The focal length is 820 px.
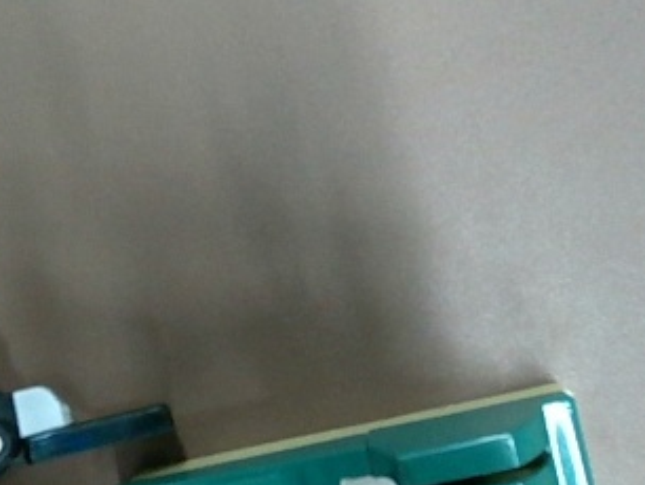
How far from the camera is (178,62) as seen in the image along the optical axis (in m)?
0.23

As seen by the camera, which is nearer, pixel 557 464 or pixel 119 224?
pixel 557 464

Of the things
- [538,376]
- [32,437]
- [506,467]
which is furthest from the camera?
[538,376]

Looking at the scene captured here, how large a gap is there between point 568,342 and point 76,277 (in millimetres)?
138

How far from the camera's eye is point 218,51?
0.763ft

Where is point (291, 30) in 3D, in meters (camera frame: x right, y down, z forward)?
(-0.009, -0.060, 0.231)

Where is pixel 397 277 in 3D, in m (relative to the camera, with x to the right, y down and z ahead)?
(0.021, 0.010, 0.225)

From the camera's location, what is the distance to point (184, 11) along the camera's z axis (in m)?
0.23

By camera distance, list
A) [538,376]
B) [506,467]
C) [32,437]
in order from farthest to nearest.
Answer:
[538,376] > [32,437] > [506,467]

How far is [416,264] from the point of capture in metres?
0.23

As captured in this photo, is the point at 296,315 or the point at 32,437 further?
the point at 296,315

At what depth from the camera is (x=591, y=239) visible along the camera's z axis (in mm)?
222

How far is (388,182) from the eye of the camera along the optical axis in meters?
0.23

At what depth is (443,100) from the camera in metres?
0.23

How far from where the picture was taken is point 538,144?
0.23 m

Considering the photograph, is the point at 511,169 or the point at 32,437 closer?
the point at 32,437

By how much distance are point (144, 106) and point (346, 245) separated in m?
0.07

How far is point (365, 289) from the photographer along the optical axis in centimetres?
22.6

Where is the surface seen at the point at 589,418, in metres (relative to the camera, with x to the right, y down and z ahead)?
(0.072, 0.048, 0.220)

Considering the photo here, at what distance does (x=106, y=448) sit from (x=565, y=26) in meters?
0.17

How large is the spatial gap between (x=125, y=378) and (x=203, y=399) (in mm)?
23

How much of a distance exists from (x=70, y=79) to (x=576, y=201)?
5.79 inches

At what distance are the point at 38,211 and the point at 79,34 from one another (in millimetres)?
53
